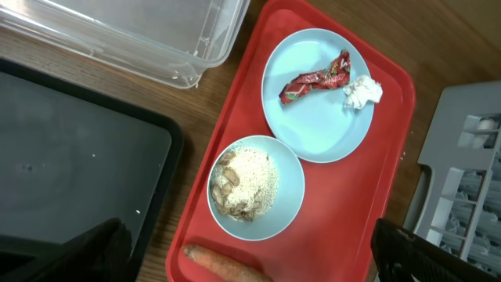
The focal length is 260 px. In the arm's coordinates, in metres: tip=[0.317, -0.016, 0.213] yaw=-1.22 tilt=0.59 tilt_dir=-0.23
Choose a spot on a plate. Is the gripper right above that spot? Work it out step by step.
Plate: at (321, 128)
Spot straight below the gripper: (185, 174)
Gap right in the image ≈ 0.191 m
Gap up in the image ≈ 0.062 m
Image right, in the arm's axes = (cos(yaw), sin(yaw)) = (cos(-1.22), sin(-1.22)) = (0.344, -0.939)
Image up, in the arm's axes = (-sin(yaw), cos(yaw)) = (0.939, 0.344)
Move = gap right · image right + gap up · image up = 0.191 · (0.344, -0.939) + 0.062 · (0.939, 0.344) = (0.124, -0.158) m
Target = tip + move = (0.317, -0.016) + (0.124, -0.158) = (0.441, -0.174) m
Length of the move = √(0.124² + (-0.158)²) = 0.201 m
Lined up (within 0.02 m)? 0.201 ≥ 0.02, so no
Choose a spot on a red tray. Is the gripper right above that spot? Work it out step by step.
Red tray: at (318, 251)
Spot straight below the gripper: (185, 174)
Gap right in the image ≈ 0.193 m
Gap up in the image ≈ -0.118 m
Image right, in the arm's axes = (cos(yaw), sin(yaw)) = (cos(-1.22), sin(-1.22)) = (0.344, -0.939)
Image up, in the arm's axes = (-sin(yaw), cos(yaw)) = (0.939, 0.344)
Move = gap right · image right + gap up · image up = 0.193 · (0.344, -0.939) + (-0.118) · (0.939, 0.344) = (-0.044, -0.222) m
Target = tip + move = (0.317, -0.016) + (-0.044, -0.222) = (0.273, -0.238) m
Length of the move = √((-0.044)² + (-0.222)²) = 0.226 m
Lined up (within 0.02 m)? 0.226 ≥ 0.02, so no
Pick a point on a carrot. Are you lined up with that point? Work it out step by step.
Carrot: at (232, 270)
Spot straight below the gripper: (185, 174)
Gap right in the image ≈ 0.053 m
Gap up in the image ≈ -0.112 m
Image right, in the arm's axes = (cos(yaw), sin(yaw)) = (cos(-1.22), sin(-1.22)) = (0.344, -0.939)
Image up, in the arm's axes = (-sin(yaw), cos(yaw)) = (0.939, 0.344)
Move = gap right · image right + gap up · image up = 0.053 · (0.344, -0.939) + (-0.112) · (0.939, 0.344) = (-0.087, -0.088) m
Target = tip + move = (0.317, -0.016) + (-0.087, -0.088) = (0.230, -0.104) m
Length of the move = √((-0.087)² + (-0.088)²) = 0.124 m
Lined up (within 0.02 m)? 0.124 ≥ 0.02, so no
